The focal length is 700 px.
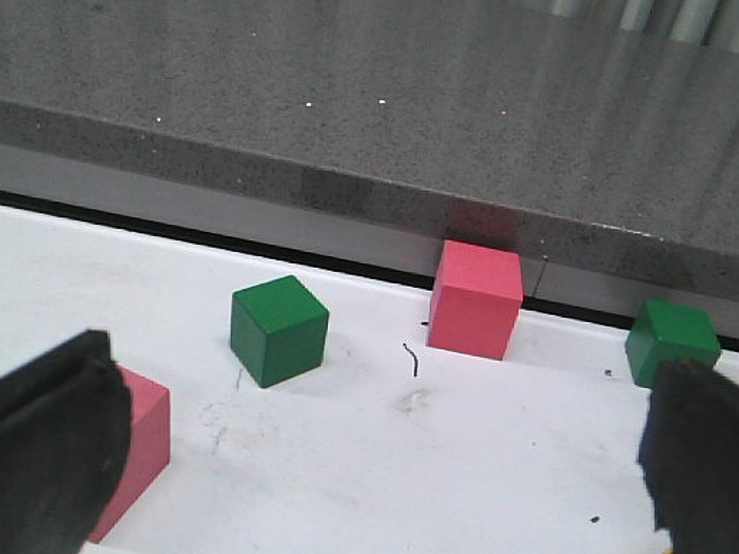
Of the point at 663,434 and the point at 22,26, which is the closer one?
the point at 663,434

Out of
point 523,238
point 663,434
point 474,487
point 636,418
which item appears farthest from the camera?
point 523,238

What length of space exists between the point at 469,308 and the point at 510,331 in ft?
0.121

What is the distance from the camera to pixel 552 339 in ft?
1.850

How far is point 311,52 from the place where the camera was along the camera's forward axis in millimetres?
735

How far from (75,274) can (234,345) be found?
0.471ft

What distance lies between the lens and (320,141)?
1.878 feet

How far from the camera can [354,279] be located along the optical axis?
0.587 metres

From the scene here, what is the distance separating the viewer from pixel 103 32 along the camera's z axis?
0.682 m

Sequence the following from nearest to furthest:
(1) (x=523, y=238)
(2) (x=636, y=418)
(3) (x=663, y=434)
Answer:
(3) (x=663, y=434)
(2) (x=636, y=418)
(1) (x=523, y=238)

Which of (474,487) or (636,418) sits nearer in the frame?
(474,487)

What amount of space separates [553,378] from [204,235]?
30.7 cm

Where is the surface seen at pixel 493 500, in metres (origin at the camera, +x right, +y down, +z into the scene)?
(0.075, 0.135, 0.433)

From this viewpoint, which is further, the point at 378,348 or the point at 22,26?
the point at 22,26

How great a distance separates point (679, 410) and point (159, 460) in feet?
1.192

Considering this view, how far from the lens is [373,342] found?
52.9 cm

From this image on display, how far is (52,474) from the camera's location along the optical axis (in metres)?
0.082

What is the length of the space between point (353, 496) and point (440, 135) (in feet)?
1.084

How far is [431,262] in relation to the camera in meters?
0.580

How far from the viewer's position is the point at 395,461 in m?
0.446

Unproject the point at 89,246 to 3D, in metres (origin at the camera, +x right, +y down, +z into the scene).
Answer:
(-0.221, -0.024, 0.570)

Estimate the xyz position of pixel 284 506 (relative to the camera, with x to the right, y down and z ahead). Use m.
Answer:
(-0.048, 0.129, 0.410)

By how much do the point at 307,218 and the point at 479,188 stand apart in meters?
0.141
